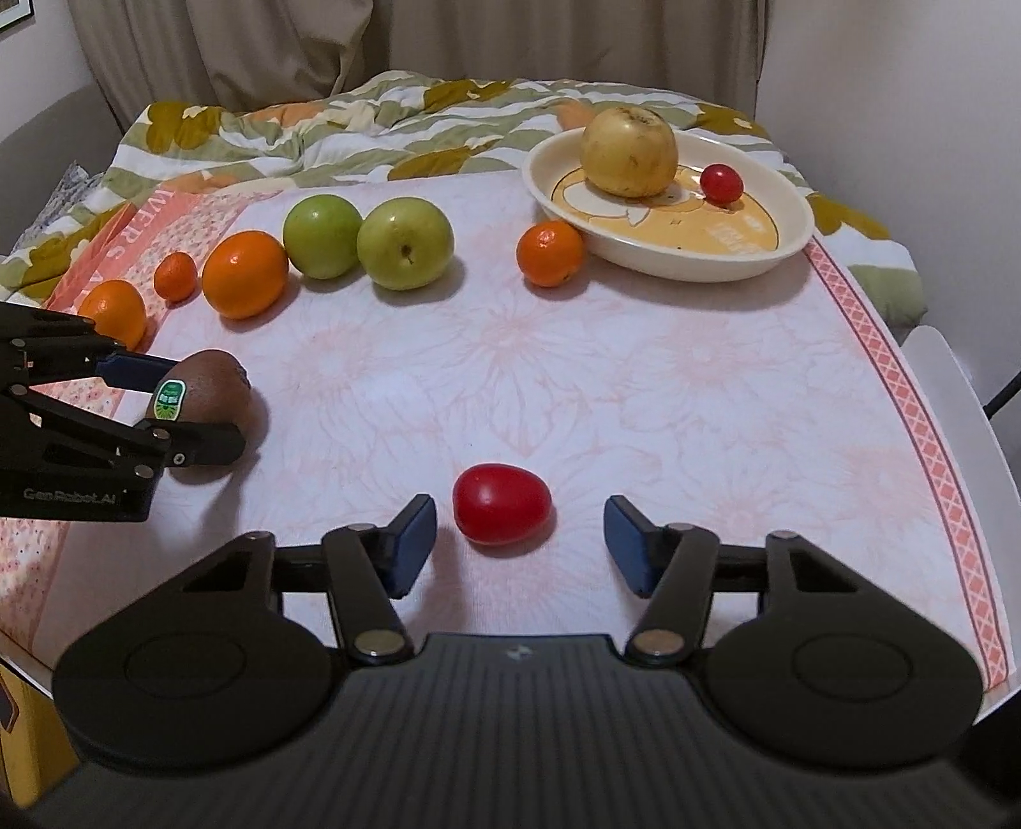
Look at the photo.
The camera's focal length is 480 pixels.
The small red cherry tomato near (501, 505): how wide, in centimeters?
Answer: 3.5 centimeters
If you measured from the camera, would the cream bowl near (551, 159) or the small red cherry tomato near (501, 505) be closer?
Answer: the small red cherry tomato
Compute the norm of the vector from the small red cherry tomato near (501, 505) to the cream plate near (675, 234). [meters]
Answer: 0.219 meters
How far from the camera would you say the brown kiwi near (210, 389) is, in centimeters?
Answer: 17.7 centimeters
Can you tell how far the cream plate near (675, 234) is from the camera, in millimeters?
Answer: 287 millimeters
